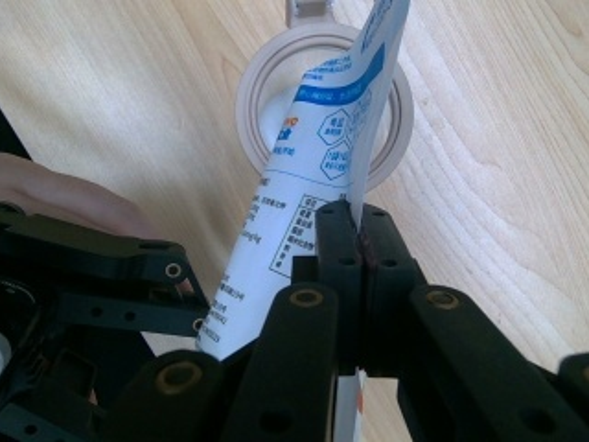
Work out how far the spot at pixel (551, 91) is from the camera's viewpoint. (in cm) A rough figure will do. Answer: About 27 cm.
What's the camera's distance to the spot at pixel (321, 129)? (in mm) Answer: The spot at pixel (321, 129) sits about 141 mm away.
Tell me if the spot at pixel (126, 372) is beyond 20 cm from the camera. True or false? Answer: true
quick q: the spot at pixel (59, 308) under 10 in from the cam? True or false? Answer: true
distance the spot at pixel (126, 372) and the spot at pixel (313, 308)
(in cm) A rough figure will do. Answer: I get 30 cm.
